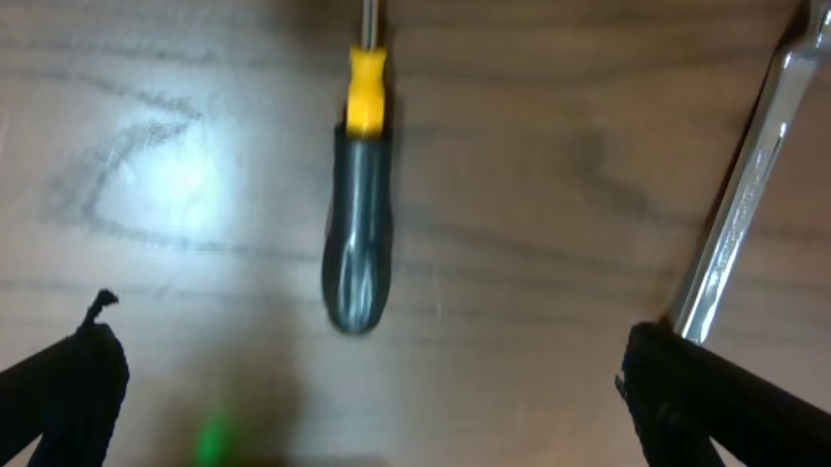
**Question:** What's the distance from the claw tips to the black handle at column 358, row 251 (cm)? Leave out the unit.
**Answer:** 7.1

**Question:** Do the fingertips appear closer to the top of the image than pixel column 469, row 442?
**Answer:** yes

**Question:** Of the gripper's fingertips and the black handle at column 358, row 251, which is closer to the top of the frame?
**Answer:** the black handle at column 358, row 251

